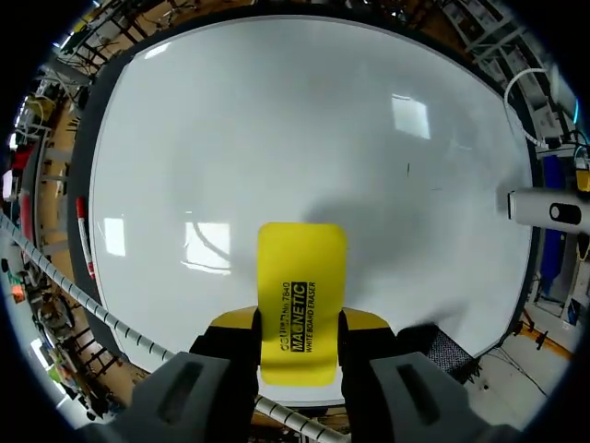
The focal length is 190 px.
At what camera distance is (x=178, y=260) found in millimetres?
181

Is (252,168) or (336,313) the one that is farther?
(252,168)

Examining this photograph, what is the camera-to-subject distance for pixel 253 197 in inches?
7.01

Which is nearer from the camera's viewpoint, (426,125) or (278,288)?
(278,288)

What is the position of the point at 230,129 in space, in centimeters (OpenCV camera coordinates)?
(-7.1, -9.8, 17.1)

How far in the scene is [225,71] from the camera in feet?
0.536

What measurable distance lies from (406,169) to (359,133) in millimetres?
63

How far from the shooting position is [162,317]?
7.34 inches

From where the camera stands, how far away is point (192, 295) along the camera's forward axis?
0.606 ft

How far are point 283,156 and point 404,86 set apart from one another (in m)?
0.181

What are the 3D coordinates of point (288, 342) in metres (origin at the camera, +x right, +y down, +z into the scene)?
(-0.006, 0.062, 0.090)

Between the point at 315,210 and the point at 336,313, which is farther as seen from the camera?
the point at 315,210

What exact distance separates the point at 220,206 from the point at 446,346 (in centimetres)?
34.8

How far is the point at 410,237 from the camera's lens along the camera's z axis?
185 mm

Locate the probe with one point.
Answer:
(544, 211)

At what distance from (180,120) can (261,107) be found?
0.320ft

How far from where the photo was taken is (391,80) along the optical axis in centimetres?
16.9

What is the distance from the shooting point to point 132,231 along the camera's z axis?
0.176 meters
